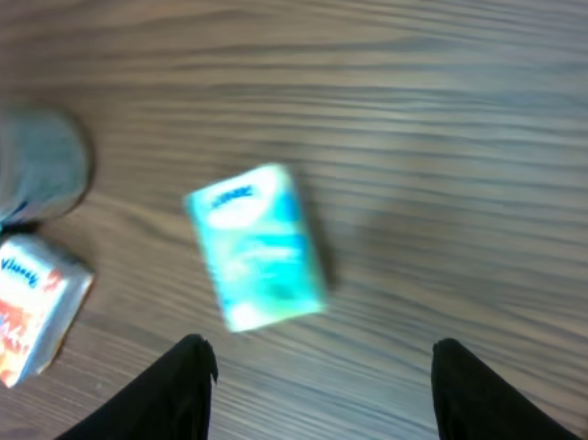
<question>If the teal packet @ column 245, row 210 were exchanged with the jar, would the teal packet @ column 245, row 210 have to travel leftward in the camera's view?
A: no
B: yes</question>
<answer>B</answer>
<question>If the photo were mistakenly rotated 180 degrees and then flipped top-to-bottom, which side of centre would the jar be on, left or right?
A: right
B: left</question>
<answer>A</answer>
